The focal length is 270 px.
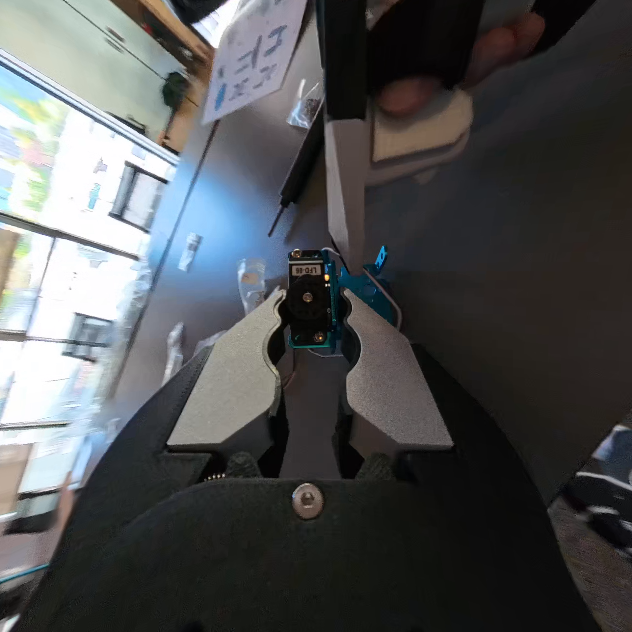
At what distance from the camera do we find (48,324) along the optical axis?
2.915 m

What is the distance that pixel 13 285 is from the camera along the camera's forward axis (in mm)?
2614

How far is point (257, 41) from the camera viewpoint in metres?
0.393

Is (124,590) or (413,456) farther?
(413,456)

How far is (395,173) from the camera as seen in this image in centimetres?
11.3

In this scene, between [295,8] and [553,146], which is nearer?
[553,146]

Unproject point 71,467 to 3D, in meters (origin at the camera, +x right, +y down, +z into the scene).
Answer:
(-3.287, 2.040, 3.561)

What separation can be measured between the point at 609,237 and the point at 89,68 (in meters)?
4.906

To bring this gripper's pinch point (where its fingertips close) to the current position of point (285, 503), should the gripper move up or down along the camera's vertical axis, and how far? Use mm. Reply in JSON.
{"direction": "down", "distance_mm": 50}

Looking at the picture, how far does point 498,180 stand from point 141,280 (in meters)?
0.649

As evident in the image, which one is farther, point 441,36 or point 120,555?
point 441,36

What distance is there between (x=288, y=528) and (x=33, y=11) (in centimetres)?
493.2

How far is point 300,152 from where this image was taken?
0.243 meters

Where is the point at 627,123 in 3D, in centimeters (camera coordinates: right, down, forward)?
(13.0, -8.0, 11.1)

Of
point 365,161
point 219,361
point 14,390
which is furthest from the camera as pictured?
point 14,390

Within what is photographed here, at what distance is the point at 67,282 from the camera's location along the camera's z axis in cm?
286.2

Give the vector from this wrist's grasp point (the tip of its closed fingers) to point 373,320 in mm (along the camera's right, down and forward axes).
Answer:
(24, 16, -45)

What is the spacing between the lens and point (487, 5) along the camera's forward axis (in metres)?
0.159

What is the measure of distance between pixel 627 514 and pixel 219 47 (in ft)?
2.562

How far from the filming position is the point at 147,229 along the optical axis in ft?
7.030

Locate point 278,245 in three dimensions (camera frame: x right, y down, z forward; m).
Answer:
(-0.037, -0.070, 0.262)

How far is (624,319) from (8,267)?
3.947 metres

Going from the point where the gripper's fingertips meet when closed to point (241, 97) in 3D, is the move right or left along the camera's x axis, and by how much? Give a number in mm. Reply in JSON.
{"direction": "left", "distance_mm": 113}

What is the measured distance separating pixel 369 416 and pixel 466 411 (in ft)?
0.086

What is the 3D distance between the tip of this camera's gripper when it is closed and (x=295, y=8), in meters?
0.410

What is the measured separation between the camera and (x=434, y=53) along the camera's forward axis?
3.73 inches

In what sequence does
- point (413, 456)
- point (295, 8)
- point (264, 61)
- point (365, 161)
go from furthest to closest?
point (264, 61)
point (295, 8)
point (365, 161)
point (413, 456)
